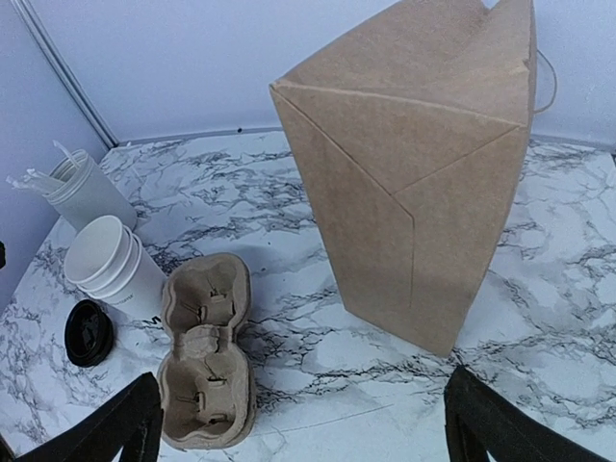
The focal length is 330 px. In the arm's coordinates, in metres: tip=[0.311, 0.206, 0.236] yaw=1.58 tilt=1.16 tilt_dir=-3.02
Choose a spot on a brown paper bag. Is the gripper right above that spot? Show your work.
Brown paper bag: pixel (407, 117)
Spot straight below the gripper: (362, 437)
Offset right in the image ≈ 0.050 m
Offset up in the image ≈ 0.092 m
Image right, in the arm's axes = (cos(yaw), sin(yaw)) = (cos(1.58), sin(1.58)) = (-0.009, 1.000)
Image up, in the arm's axes = (-sin(yaw), cos(yaw)) = (-1.000, -0.009)
Move = offset right × image right + offset up × image up = 0.050 × (-0.009, 1.000) + 0.092 × (-1.000, -0.009) = (-0.092, 0.049) m
Goal = tip + move = (0.311, 0.206) + (-0.092, 0.049) = (0.219, 0.255) m
Length of the move = √((-0.092)² + 0.049²) = 0.104 m
Lined up (within 0.02 m)? 0.104 ≥ 0.02, so no
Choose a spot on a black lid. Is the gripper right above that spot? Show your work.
Black lid: pixel (89, 331)
Spot straight below the gripper: (362, 437)
Offset right in the image ≈ -0.365 m
Offset up in the image ≈ 0.120 m
Image right, in the arm's axes = (cos(yaw), sin(yaw)) = (cos(1.58), sin(1.58)) = (-0.009, 1.000)
Image up, in the arm's axes = (-sin(yaw), cos(yaw)) = (-1.000, -0.009)
Move = offset right × image right + offset up × image up = -0.365 × (-0.009, 1.000) + 0.120 × (-1.000, -0.009) = (-0.117, -0.366) m
Goal = tip + move = (0.311, 0.206) + (-0.117, -0.366) = (0.194, -0.160) m
Length of the move = √((-0.117)² + (-0.366)²) = 0.384 m
Lined up (within 0.02 m)? 0.384 ≥ 0.02, so no
